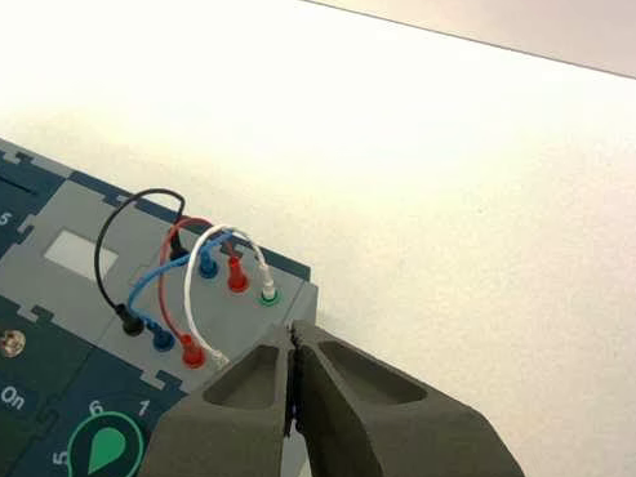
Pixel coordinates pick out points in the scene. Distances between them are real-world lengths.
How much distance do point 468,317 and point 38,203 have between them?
1.115ft

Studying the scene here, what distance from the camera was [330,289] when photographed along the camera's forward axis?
452 millimetres

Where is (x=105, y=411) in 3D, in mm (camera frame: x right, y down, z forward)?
(-125, 102, 308)

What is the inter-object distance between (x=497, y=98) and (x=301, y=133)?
198 mm

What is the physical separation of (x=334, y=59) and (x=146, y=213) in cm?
30.5

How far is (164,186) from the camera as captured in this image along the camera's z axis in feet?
1.65

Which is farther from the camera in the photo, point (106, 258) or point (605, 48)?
point (605, 48)

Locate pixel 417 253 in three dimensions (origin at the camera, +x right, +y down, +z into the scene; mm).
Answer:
(81, 13, 472)

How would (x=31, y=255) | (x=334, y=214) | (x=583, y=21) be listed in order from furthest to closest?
(x=583, y=21) → (x=334, y=214) → (x=31, y=255)

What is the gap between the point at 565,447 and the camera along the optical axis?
1.295 ft

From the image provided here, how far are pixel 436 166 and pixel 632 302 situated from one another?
0.626 feet

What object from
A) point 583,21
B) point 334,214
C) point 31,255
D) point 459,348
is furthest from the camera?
point 583,21

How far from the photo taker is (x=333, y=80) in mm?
577

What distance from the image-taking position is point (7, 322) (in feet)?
1.09

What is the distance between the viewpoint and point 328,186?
50.6 centimetres

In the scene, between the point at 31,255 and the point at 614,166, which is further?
the point at 614,166

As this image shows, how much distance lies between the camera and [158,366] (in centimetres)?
32.4

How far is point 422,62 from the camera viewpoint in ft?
1.95

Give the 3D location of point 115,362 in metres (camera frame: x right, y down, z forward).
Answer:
(-0.125, 0.077, 0.324)

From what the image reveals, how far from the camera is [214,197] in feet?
1.63

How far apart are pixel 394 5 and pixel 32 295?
0.48 m

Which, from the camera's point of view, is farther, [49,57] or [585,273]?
[49,57]

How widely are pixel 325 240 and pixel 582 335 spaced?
0.21m
